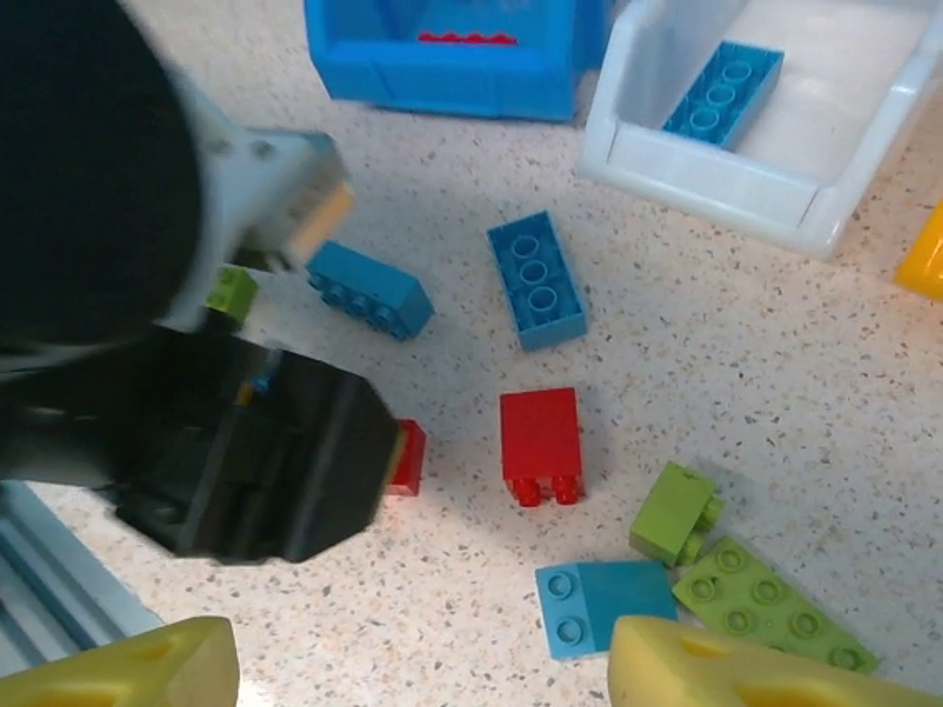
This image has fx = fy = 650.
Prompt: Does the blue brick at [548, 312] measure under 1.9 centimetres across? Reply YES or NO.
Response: NO

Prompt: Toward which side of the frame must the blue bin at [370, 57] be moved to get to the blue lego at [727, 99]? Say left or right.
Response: right

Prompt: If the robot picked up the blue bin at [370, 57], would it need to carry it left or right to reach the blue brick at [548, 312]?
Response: right

